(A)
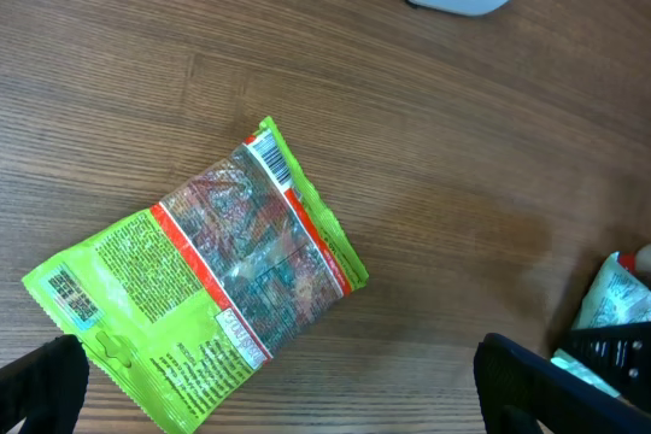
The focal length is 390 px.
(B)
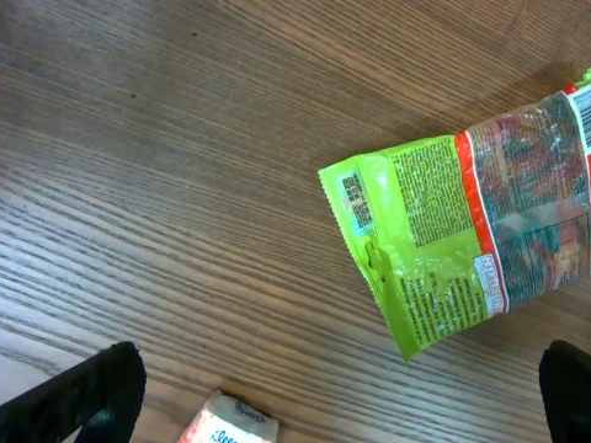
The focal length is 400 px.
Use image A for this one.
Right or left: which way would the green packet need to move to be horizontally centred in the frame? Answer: right
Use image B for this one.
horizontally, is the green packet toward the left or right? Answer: right
